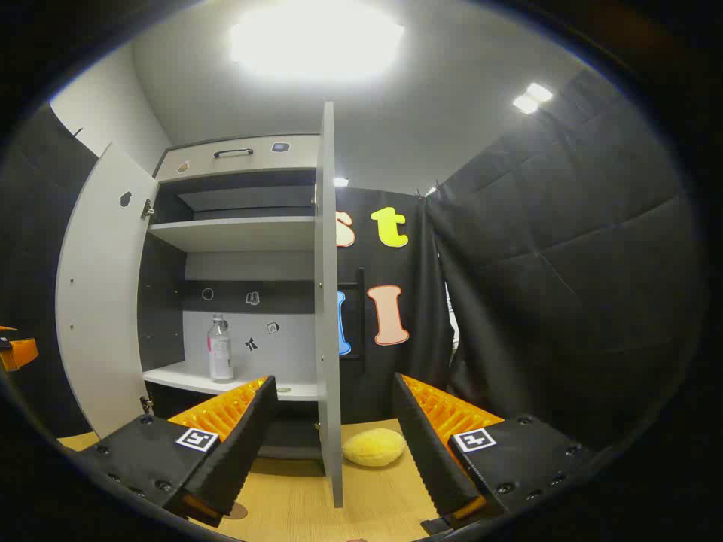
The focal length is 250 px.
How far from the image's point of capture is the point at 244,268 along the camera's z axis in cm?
78.0

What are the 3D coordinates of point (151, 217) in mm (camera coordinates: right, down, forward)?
(-626, -194, 499)

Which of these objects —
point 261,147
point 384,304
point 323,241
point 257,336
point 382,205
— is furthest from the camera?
point 382,205

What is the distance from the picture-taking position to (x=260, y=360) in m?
0.722

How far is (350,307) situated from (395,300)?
21.5 cm

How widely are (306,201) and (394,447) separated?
981mm

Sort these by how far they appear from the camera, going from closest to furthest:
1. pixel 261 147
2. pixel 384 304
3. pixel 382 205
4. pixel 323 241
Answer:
pixel 323 241, pixel 261 147, pixel 384 304, pixel 382 205

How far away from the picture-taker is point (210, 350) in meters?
0.503

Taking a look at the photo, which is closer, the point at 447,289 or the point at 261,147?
the point at 261,147

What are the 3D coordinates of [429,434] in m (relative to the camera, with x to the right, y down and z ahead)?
(0.033, 0.080, 0.079)

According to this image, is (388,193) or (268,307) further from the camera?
(388,193)

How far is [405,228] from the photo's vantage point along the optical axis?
4.072 ft

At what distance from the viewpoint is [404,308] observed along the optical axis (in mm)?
1078

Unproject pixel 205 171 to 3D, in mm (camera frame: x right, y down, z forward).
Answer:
(-457, -348, 548)

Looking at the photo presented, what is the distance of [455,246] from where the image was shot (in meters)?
1.058

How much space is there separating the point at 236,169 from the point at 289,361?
0.729 m

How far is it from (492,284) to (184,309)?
45.72 inches

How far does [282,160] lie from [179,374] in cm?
76.4

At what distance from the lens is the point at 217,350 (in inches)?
19.94

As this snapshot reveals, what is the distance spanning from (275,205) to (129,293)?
2.010 feet

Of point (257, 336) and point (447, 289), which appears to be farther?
point (447, 289)

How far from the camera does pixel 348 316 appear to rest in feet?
3.214

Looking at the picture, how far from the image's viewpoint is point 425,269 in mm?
1153
